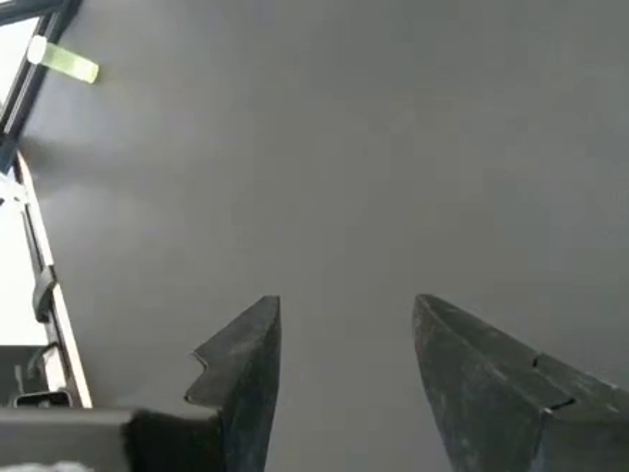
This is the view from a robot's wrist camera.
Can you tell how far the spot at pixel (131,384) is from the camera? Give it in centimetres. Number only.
34.4
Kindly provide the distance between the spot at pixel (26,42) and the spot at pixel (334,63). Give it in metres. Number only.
0.565
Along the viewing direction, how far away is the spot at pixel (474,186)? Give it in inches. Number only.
7.8
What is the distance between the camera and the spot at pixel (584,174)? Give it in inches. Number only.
6.8
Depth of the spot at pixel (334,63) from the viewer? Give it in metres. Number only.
0.263
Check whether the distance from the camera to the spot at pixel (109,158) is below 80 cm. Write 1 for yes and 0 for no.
1
